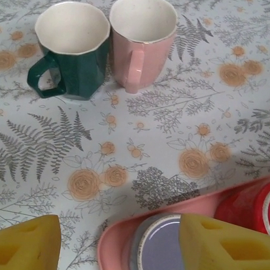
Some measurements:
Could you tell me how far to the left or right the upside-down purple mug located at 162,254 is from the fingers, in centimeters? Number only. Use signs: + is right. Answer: +3.7
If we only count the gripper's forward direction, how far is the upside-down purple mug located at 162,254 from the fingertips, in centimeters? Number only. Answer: 7.5
